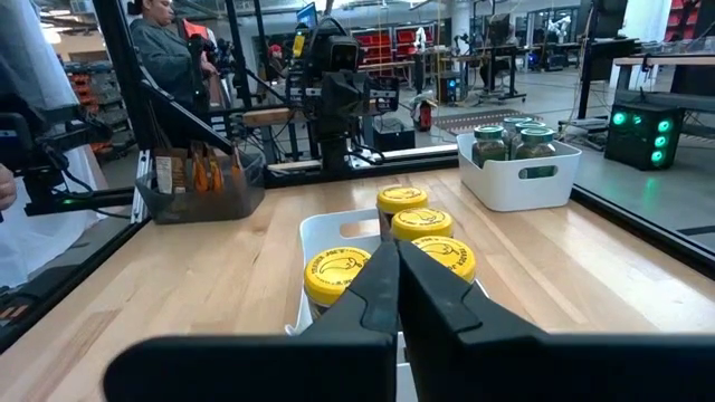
Question: Could you figure out which of pixel [622, 20] and pixel [642, 141] is farther away? Return JSON.
Answer: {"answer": "pixel [622, 20]"}

Question: Could you figure out which of pixel [444, 34] and pixel [419, 173] is farther away? Return JSON.
Answer: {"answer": "pixel [444, 34]"}

Question: Could you figure out which of pixel [391, 18] and pixel [425, 91] is farther away? Return JSON.
Answer: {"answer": "pixel [425, 91]"}

Question: What distance is pixel [524, 103] from the camera at? (in m) Return JSON.
Answer: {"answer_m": 4.97}

Question: How far is pixel [444, 34] from pixel [391, 18]? (in m) Return JSON.
Answer: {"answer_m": 0.75}

